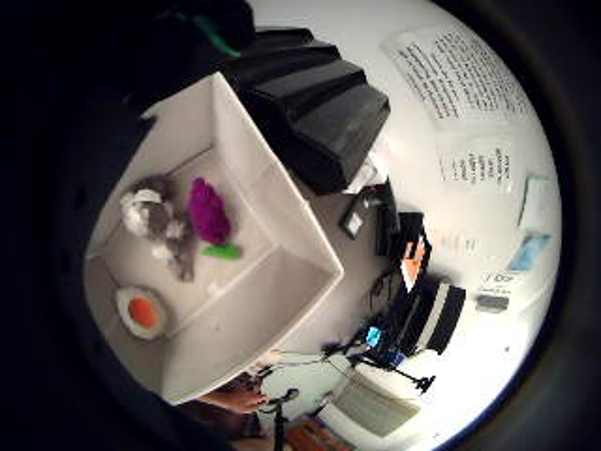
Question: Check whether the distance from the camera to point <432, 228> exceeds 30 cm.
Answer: Yes

